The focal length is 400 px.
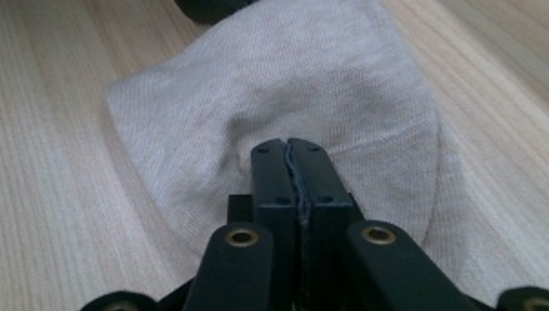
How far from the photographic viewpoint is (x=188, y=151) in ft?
0.300

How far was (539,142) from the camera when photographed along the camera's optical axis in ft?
0.406

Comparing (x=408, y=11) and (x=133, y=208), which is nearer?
(x=133, y=208)

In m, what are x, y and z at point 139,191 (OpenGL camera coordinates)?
(-0.043, -0.011, -0.122)

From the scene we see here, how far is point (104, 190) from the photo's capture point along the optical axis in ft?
0.402

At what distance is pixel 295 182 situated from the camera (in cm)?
7.7

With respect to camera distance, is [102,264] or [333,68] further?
[102,264]

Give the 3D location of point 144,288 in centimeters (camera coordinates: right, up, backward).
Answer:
(-3.7, -3.7, -11.0)

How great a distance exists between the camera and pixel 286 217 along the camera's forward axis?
0.069 m

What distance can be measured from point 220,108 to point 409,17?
0.300 feet

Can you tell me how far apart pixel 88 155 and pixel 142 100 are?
1.58 inches

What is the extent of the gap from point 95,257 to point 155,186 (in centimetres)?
3.9

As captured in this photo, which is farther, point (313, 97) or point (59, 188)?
point (59, 188)

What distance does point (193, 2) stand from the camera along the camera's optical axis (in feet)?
0.437

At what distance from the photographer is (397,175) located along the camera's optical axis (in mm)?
92

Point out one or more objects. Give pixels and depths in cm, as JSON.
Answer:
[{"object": "cloth", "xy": [293, 82], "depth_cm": 9.0}]

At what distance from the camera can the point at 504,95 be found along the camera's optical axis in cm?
13.1
